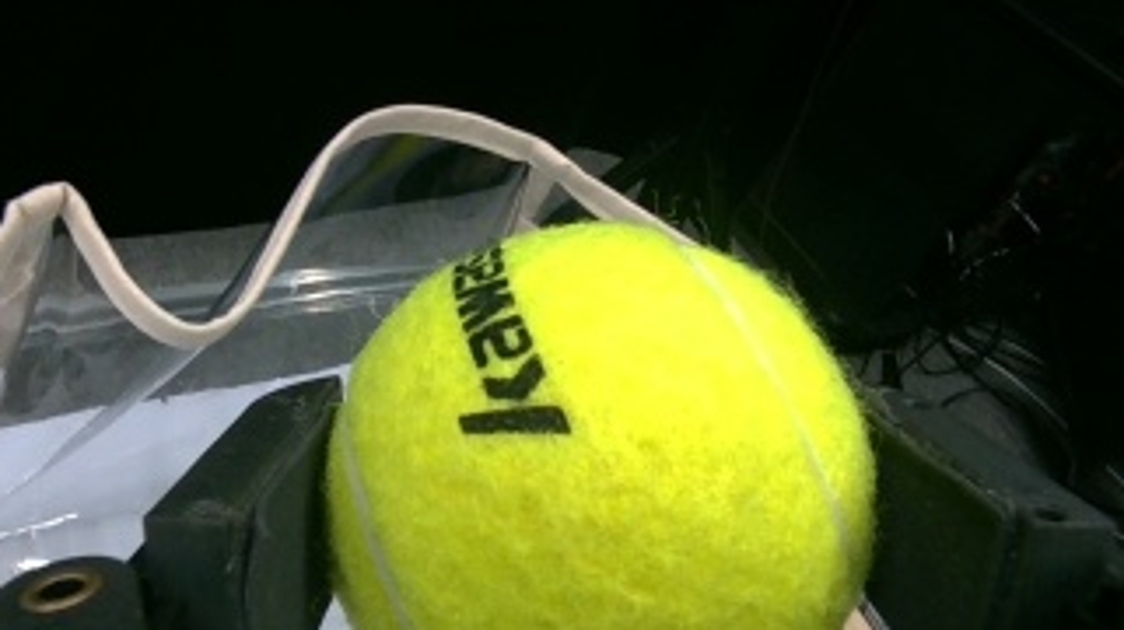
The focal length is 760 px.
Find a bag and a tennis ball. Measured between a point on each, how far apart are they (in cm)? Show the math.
Bag: pixel (456, 173), depth ≈ 28.1 cm
Tennis ball: pixel (600, 481), depth ≈ 6.9 cm
Offset in the image plane ≈ 9.2 cm
Depth offset = 28.1 - 6.9 = 21.2 cm
Total distance = sqrt(offset in the image plane^2 + depth offset^2) = sqrt(9.2^2 + 21.2^2) = 23.1 cm
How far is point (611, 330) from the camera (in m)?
0.07
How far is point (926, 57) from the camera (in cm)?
118.6
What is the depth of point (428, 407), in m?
0.08
